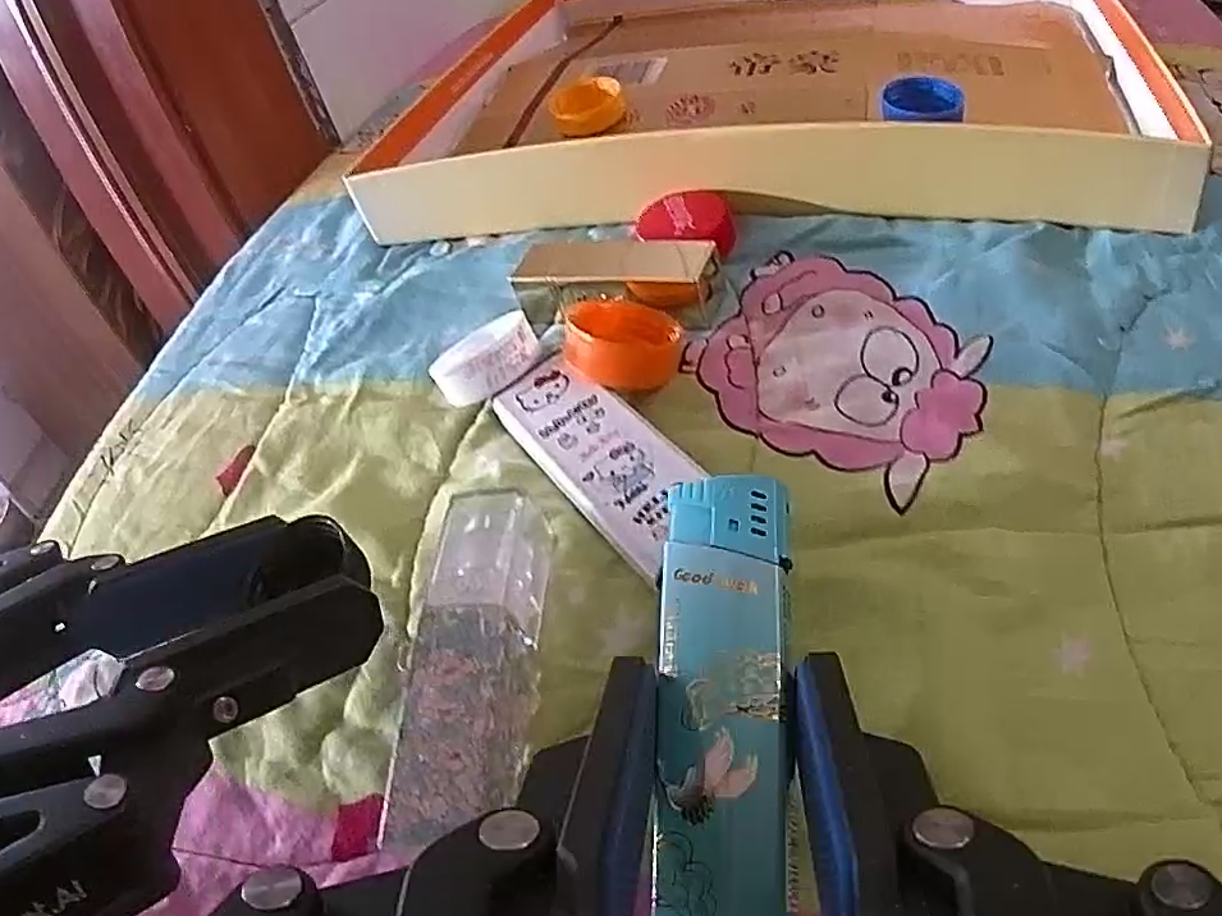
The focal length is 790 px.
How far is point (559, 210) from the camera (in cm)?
25.5
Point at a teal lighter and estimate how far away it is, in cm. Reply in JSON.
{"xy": [726, 756], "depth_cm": 11.3}
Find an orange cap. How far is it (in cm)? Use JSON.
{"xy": [626, 347], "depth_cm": 18.8}
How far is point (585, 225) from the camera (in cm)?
26.1
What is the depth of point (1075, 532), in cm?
15.6
